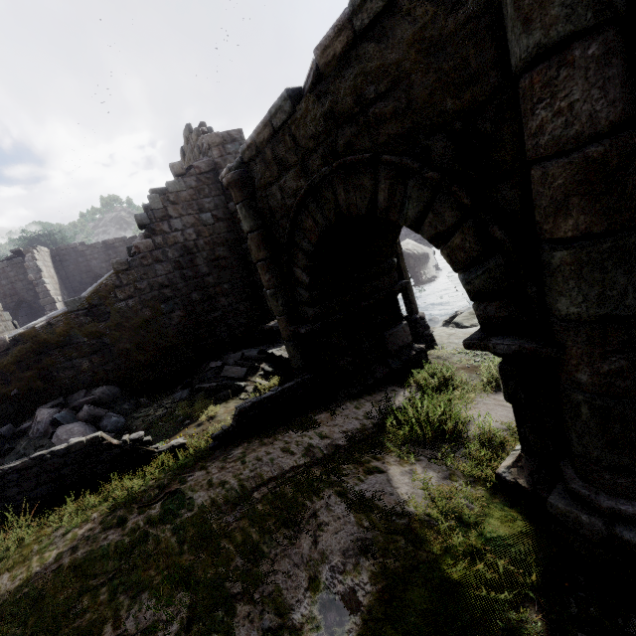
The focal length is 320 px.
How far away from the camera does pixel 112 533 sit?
13.5 feet

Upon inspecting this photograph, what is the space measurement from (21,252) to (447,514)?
31938mm

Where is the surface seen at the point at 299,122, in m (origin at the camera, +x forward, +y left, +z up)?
(4.68, 0.27, 2.87)

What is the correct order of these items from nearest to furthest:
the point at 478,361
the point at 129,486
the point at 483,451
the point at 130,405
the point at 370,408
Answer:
the point at 483,451 → the point at 129,486 → the point at 370,408 → the point at 478,361 → the point at 130,405

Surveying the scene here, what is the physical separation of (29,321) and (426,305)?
36945 mm

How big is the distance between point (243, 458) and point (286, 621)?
8.91 ft

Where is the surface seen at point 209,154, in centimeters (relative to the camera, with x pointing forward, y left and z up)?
(1088, 372, 559)

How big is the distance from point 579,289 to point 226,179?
6.20 m

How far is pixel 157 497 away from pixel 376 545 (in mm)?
3311

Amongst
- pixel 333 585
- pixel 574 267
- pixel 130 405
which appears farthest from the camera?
pixel 130 405

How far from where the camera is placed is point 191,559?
134 inches

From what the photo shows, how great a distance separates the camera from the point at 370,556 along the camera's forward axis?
125 inches

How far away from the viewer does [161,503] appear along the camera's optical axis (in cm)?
451

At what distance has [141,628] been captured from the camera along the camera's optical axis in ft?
9.45

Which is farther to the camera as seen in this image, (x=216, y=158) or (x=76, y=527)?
(x=216, y=158)

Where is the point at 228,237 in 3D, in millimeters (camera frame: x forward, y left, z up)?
(11289, 3193, 2875)

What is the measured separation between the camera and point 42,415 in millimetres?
8047

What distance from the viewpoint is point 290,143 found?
16.6 feet

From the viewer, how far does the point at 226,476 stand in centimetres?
488

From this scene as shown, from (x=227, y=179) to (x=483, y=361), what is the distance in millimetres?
7575

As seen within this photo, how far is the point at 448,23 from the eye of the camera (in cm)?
273

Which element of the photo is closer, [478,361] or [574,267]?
[574,267]

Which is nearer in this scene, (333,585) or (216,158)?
(333,585)
